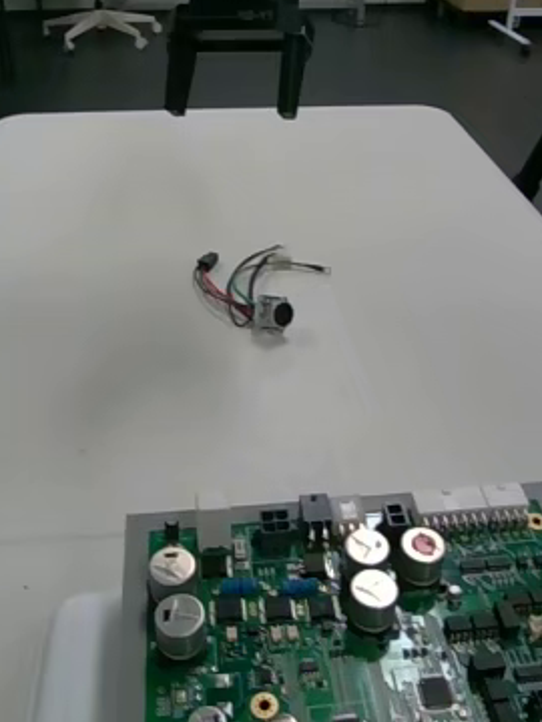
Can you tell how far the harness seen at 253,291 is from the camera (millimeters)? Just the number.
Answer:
784
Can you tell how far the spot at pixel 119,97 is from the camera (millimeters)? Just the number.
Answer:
3632
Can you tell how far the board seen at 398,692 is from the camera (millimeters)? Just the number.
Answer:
285
